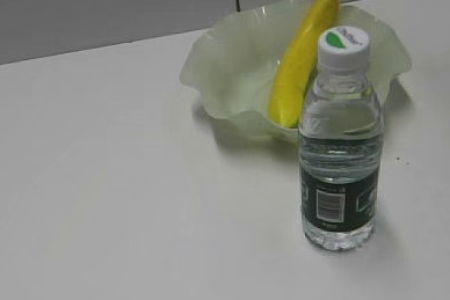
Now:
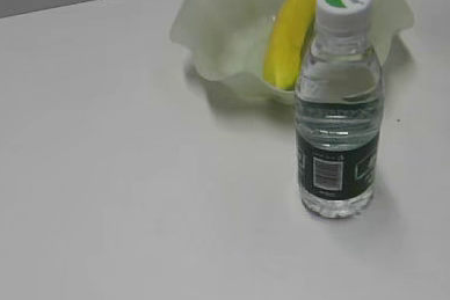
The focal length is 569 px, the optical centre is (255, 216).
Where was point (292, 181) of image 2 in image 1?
[296, 215]
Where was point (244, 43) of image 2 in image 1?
[250, 86]
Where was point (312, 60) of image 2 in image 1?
[314, 98]
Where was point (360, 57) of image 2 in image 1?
[359, 95]
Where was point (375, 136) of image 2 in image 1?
[375, 170]
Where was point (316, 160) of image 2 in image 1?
[318, 192]
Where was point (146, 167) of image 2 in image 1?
[154, 201]
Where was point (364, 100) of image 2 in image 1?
[364, 135]
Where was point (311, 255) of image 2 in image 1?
[314, 286]
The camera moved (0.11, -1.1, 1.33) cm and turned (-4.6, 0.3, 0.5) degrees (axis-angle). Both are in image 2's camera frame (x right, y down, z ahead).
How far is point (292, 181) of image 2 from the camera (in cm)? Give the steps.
Same point in image 1: (296, 215)
Lens distortion: small
With the camera's turn undone = (296, 215) rotated by (4.6, -0.3, -0.5) degrees = (293, 169)
Parallax in y = 169 - 181 = -12 px
Pixels from centre = 169 - 216 = -47 px
Depth = (focal length · move down - pixels from centre · move ahead) / parallax = (569 · (-1.1) - (-47) · 1.33) / (-12) = (-625.9 - (-62.51)) / (-12) = -563.39 / (-12) = 46.9 cm
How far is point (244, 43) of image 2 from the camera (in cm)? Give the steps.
Same point in image 1: (250, 86)
Lens distortion: small
With the camera's turn undone = (250, 86) rotated by (4.6, -0.3, -0.5) degrees = (246, 37)
Parallax in y = 37 - 43 = -6 px, too small to triangulate
Estimated depth ≈ 58.5 cm
